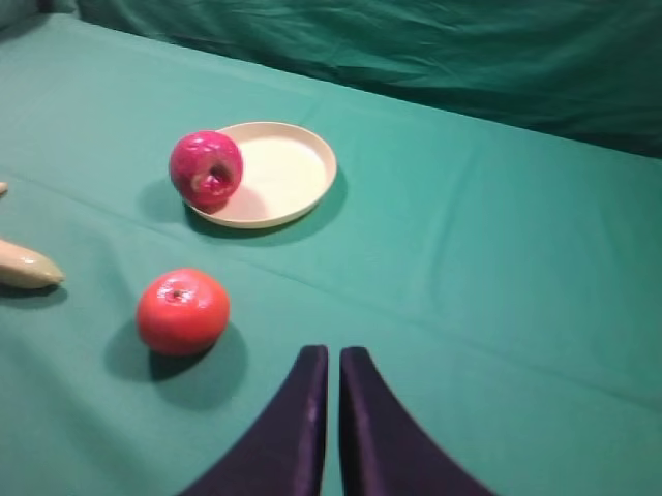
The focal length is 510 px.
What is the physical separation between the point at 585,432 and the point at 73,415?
40.9cm

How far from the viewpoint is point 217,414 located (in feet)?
1.36

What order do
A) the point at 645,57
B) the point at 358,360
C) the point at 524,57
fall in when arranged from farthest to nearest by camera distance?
the point at 524,57
the point at 645,57
the point at 358,360

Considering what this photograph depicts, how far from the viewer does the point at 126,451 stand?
1.294 feet

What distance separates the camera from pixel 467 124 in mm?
695

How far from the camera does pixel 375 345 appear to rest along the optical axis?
45.7cm

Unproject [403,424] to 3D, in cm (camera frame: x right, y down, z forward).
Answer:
(1.2, 3.0, 8.5)

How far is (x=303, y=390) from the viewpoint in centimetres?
9.5

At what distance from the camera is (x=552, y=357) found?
1.478ft

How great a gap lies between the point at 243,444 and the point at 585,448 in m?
0.40

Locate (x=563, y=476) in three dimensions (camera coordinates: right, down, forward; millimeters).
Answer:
(175, 173, 382)

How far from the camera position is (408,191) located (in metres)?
0.60

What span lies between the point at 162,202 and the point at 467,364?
376 millimetres

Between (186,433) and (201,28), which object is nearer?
(186,433)

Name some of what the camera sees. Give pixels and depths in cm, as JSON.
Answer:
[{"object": "yellow plate", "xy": [290, 171], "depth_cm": 61.9}]

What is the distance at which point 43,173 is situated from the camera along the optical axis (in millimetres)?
622

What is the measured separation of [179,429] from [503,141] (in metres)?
0.52

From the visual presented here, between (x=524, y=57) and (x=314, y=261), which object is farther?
(x=524, y=57)
